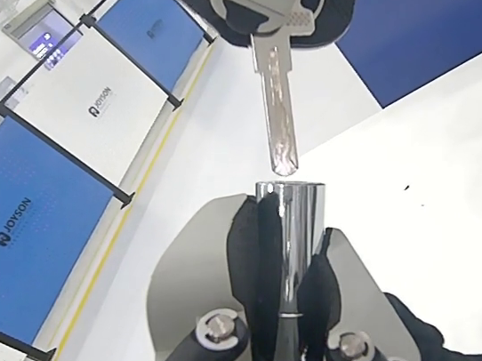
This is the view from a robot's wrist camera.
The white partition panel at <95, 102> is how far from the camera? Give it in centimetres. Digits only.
362.9

